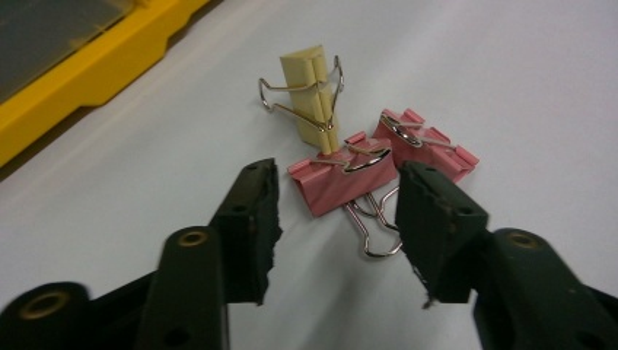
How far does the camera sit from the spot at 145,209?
15.1 cm
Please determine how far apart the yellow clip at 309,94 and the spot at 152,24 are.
11.8 cm
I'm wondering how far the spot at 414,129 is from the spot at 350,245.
6.1 cm
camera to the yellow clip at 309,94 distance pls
13.6 cm
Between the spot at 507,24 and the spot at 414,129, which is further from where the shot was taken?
the spot at 507,24
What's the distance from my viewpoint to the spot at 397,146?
14.2 cm
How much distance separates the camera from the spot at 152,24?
18.5 cm
